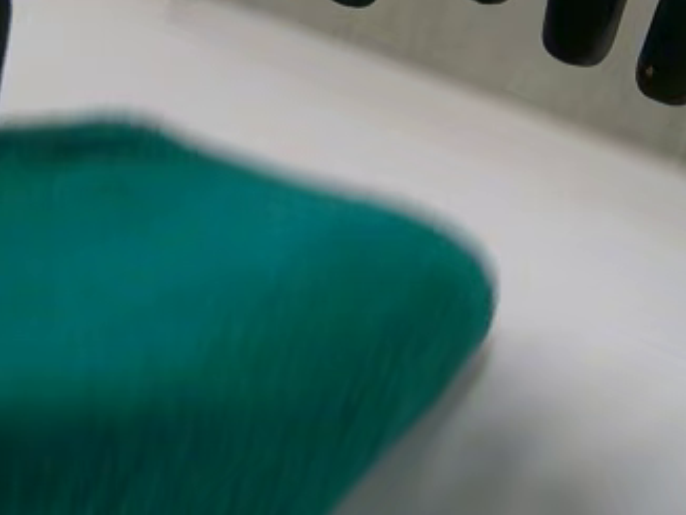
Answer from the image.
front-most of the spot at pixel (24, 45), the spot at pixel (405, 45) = The spot at pixel (24, 45).
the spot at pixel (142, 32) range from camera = 69.1 cm.
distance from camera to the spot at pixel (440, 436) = 24.7 cm.
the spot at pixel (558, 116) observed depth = 65.7 cm.
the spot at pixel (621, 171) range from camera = 56.1 cm.
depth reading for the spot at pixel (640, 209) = 49.3 cm.
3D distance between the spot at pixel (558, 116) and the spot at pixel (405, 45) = 16.0 cm.
